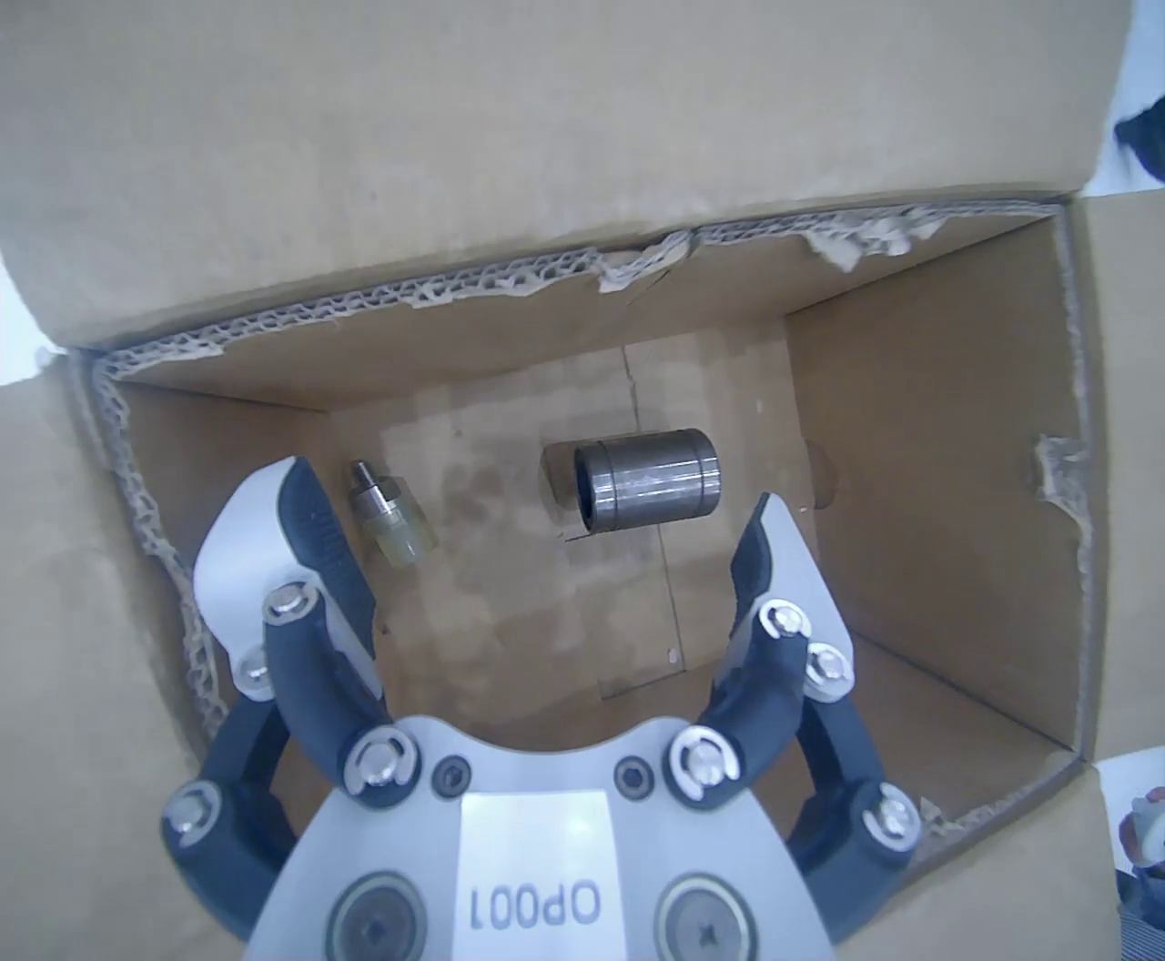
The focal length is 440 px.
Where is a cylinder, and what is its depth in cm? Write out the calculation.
Pixel: (651, 483)
Opposite edges: (641, 434), (654, 524)
Size in the image = √((654 − 641)² + (524 − 434)²) = 91 px
Real size ≈ 4.7 cm
Depth = focal length × real size / size in the image = 440 × 4.7 / 91 = 22.7 cm
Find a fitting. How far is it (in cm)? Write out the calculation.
Pixel: (391, 522)
Opposite edges: (355, 461), (418, 559)
Size in the image = √((418 − 355)² + (559 − 461)²) = 117 px
Real size ≈ 6.1 cm
Depth = focal length × real size / size in the image = 440 × 6.1 / 117 = 22.9 cm
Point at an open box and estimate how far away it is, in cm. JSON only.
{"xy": [919, 438], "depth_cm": 21.1}
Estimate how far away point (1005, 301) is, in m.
0.160
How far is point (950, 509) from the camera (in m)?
0.203
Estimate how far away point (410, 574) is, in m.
0.243
